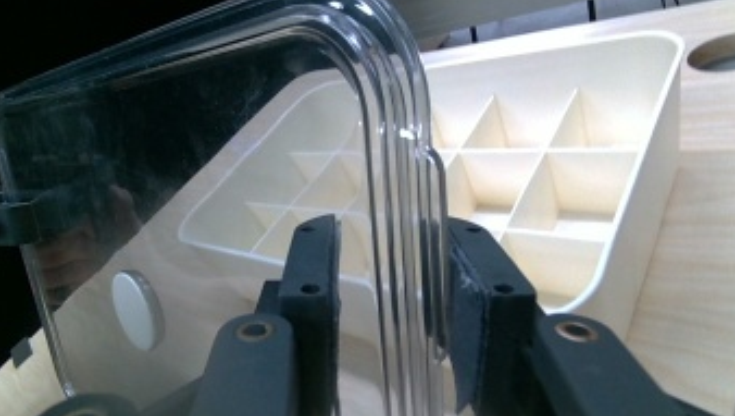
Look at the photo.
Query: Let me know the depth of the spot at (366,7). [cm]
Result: Approx. 10 centimetres.
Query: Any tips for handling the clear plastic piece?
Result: Grip it firmly by the rim without squeezing too hard, since clear plastic can crack or scratch.
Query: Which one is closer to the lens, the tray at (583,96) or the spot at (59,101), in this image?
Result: The spot at (59,101).
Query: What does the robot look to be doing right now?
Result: It seems to be holding a clear plastic lid or case by its edge near a container on a table.
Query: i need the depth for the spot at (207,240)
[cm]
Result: Approx. 21 centimetres.
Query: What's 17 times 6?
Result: 17 times 6 is 102.
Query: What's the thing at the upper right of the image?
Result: It's a cream-white container split into small compartments by dividers.
